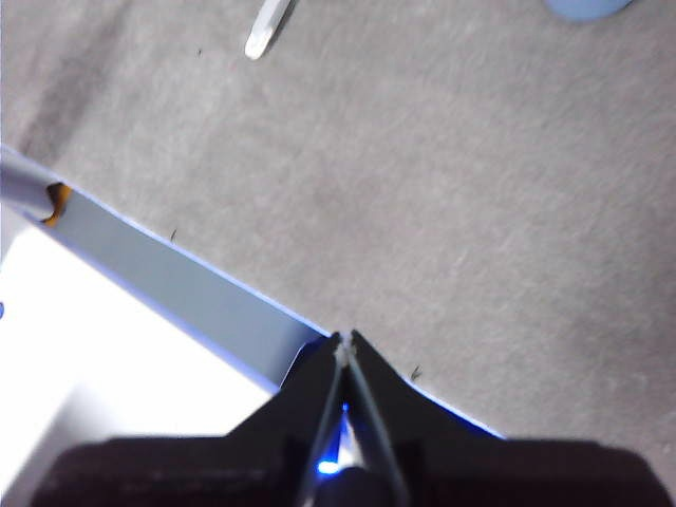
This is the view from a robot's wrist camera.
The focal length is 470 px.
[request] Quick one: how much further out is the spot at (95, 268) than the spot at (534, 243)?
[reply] ~14.0 cm
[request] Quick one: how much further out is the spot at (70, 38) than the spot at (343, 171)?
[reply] ~15.4 cm
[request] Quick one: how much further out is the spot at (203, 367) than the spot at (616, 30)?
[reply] ~6.8 cm
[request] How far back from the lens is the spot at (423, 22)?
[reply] ~32.8 cm
